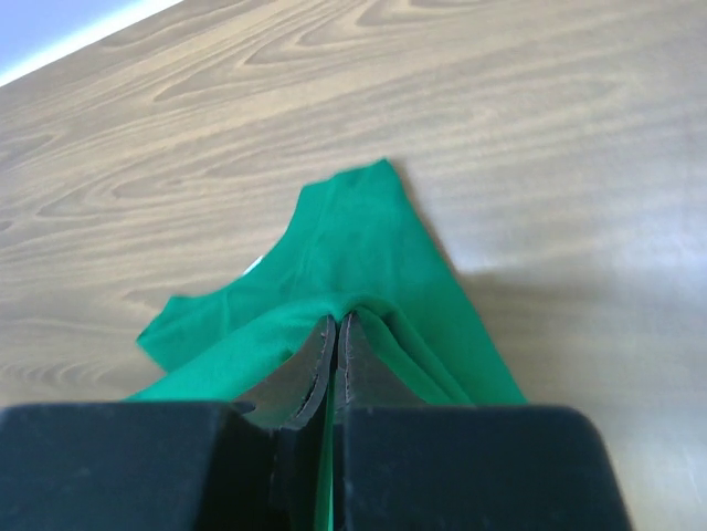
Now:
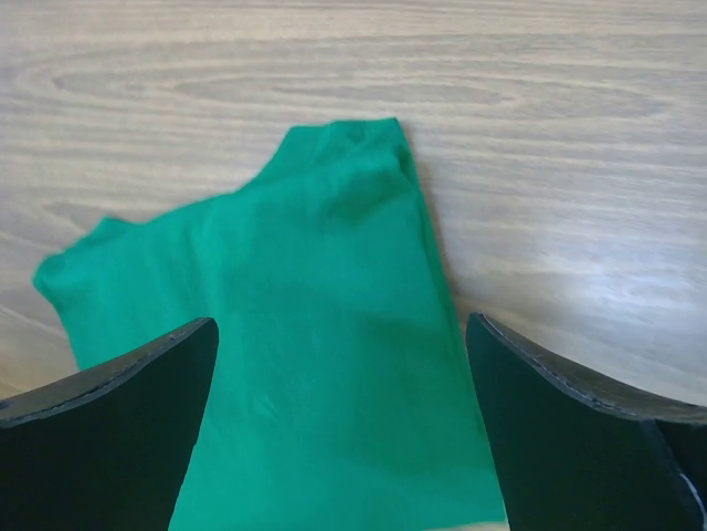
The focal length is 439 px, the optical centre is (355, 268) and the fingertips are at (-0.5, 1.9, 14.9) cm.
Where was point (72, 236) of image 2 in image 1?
[148, 317]
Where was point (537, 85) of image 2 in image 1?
[502, 96]
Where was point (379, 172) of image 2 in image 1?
[382, 204]
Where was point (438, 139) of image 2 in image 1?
[427, 163]
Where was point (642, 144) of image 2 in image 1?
[607, 122]
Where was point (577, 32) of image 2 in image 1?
[524, 42]
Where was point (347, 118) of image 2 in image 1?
[347, 167]
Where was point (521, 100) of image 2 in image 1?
[492, 111]
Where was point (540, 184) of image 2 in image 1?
[526, 181]
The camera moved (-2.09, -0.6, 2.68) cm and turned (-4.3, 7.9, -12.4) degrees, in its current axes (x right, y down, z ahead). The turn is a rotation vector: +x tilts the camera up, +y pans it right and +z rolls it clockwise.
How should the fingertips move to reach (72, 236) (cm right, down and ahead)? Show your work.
Match in image 1: (148, 317)
Lens distortion: small
With the camera's turn undone = (148, 317) rotated by (4.3, -7.9, 12.4) degrees = (67, 231)
Disparity in x = 67 − 72 = -5 px, too small to triangulate
Depth ≈ 31.5 cm
Right of the camera ≈ -20.6 cm
Down from the camera ≈ -2.4 cm
From the fingertips = (right, down, depth) − fingertips = (-20.6, -2.4, 31.5) − (-0.5, 1.9, 14.9) = (-20.1, -4.3, 16.6) cm
If I closed now, would that point be between the fingertips? no
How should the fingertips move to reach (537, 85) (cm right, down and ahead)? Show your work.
Match in image 1: (502, 96)
Lens distortion: small
With the camera's turn undone = (502, 96) rotated by (4.3, -7.9, 12.4) degrees = (477, 94)
Disparity in x = 477 − 537 = -60 px
Pixels from centre = 477 − 355 = 122 px
Depth = (focal length × move right − pixels from centre × move ahead) / disparity = (439 × (-2.09) − 122 × 2.68) / (-60) = (-917.51 − 326.96) / (-60) = -1244.47 / (-60) = 20.7 cm
Right of the camera = (x − centre x) × depth / focal length = (537 − 355) × 20.7 / 439 = 8.6 cm
Down from the camera = (y − centre y) × depth / focal length = (85 − 268) × 20.7 / 439 = -8.6 cm
From the fingertips = (right, down, depth) − fingertips = (8.6, -8.6, 20.7) − (-0.5, 1.9, 14.9) = (9.1, -10.5, 5.8) cm
If I closed now, would that point be between the fingertips? no
